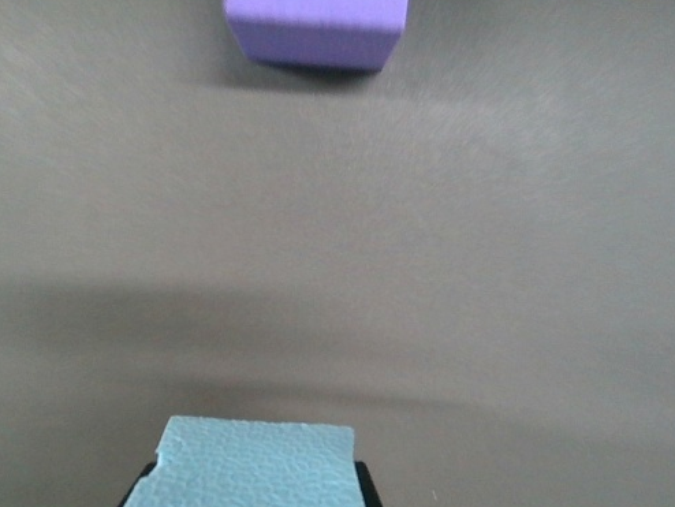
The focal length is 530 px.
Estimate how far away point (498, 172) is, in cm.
24.3
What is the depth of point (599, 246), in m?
0.247
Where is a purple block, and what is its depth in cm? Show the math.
Pixel: (338, 23)
Opposite edges: (228, 24), (405, 24)
Span in the image = 405 - 228 = 177 px
Physical span ≈ 6.4 cm
Depth = focal length × physical span / span in the image = 530 × 6.4 / 177 = 19.2 cm
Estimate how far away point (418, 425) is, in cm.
26.9
